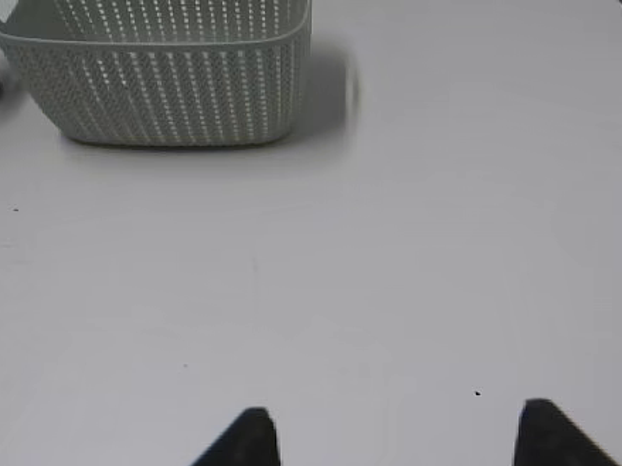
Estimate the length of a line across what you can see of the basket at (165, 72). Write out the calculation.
Actual size: about 18.7 cm
Edge pixels: (14, 74), (308, 74)
Size in the image = 308 - 14 = 294 px
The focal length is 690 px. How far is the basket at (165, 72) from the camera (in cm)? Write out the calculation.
Distance from the camera = focal length * actual size / size in the image = 690 * 18.7 / 294 = 43.9 cm
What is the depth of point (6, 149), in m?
0.498
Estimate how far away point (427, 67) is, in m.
0.569
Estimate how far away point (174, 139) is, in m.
0.490
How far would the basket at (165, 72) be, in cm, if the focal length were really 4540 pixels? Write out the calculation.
Distance from the camera = focal length * actual size / size in the image = 4540 * 18.7 / 294 = 288.8 cm
